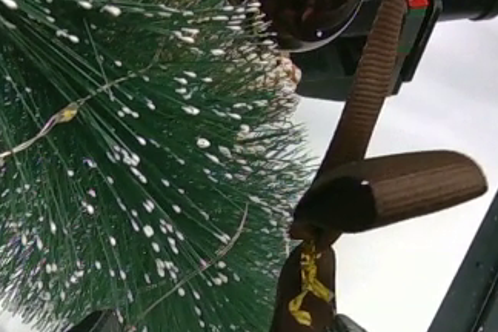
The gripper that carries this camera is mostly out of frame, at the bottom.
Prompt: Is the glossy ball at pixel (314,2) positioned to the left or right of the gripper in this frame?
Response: right

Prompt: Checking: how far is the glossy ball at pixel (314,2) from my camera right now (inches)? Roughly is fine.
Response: 6 inches

